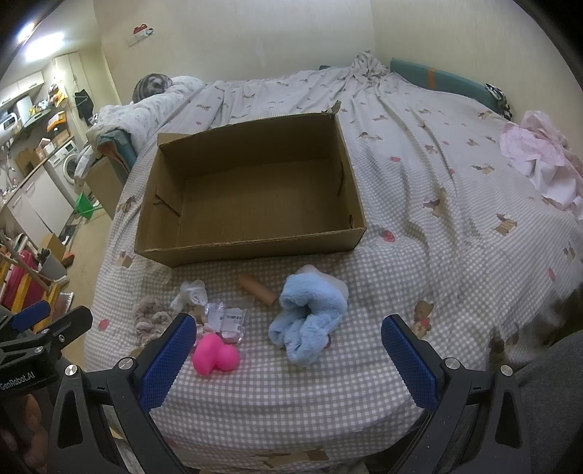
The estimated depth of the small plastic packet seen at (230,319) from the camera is 25 centimetres.
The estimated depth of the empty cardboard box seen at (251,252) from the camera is 26 centimetres.
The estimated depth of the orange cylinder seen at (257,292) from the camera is 26 centimetres.
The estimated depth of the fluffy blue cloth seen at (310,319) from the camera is 20 centimetres.
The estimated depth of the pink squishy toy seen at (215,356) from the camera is 21 centimetres.
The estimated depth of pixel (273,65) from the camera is 125 centimetres.
